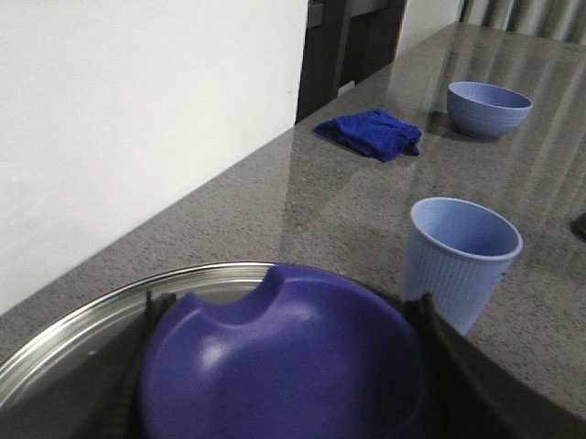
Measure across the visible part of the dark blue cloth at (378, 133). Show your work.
True size ~ 13.9 cm
Edges: (338, 117), (418, 150)
Size in the image = sqrt((418 - 338)**2 + (150 - 117)**2) = 87 px
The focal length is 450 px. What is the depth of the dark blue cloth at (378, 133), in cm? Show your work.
Distance = focal length * true size / size in the image = 450 * 13.9 / 87 = 71.9 cm
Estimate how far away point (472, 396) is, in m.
0.078
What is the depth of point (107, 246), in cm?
44.0
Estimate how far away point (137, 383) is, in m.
0.083
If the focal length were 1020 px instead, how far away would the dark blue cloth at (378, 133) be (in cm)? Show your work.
Distance = focal length * true size / size in the image = 1020 * 13.9 / 87 = 163.0 cm
